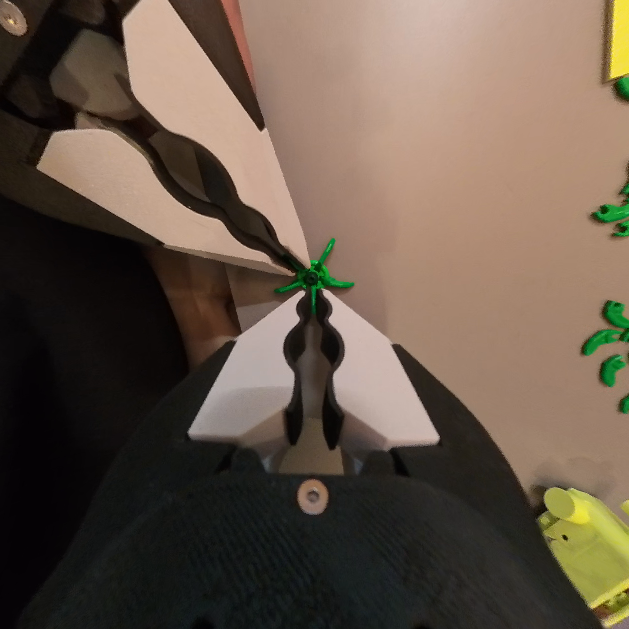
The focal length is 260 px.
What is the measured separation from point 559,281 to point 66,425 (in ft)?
0.945

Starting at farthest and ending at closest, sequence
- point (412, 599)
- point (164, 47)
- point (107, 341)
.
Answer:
point (107, 341), point (164, 47), point (412, 599)

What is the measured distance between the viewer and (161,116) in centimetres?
8.4

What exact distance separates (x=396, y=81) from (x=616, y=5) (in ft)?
0.284

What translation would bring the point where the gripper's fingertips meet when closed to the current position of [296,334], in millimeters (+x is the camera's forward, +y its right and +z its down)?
(-52, -7, 22)

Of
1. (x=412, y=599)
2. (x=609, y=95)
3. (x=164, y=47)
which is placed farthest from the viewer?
(x=609, y=95)

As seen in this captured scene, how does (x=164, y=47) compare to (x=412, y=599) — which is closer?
(x=412, y=599)

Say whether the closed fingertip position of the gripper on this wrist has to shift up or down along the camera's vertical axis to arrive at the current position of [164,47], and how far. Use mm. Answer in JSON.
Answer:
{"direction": "up", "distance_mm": 62}

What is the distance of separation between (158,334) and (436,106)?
0.691ft

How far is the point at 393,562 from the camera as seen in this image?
0.138ft

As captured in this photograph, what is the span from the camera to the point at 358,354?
0.089 m

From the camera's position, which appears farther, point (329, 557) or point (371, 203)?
point (371, 203)

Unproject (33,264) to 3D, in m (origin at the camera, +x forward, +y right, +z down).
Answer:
(0.143, -0.152, -0.027)

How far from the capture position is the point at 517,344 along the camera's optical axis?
0.504 ft

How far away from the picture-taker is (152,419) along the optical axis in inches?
2.67

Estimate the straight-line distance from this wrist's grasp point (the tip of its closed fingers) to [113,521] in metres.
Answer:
0.122

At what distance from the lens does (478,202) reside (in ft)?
0.447

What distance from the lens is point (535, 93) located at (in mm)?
121

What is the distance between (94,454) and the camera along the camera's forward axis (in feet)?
0.530

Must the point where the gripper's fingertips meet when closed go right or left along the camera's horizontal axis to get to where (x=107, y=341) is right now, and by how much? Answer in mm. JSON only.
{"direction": "left", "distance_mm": 128}

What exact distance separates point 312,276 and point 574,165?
0.138 metres

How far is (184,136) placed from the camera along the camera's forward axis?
89 mm

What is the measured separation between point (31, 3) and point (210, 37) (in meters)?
0.040

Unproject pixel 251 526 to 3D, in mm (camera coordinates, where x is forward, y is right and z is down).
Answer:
(46, -11, 37)

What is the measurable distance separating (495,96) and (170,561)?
195mm

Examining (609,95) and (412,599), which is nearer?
(412,599)

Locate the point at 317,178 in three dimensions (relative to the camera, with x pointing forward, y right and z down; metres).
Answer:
(0.143, 0.002, -0.073)
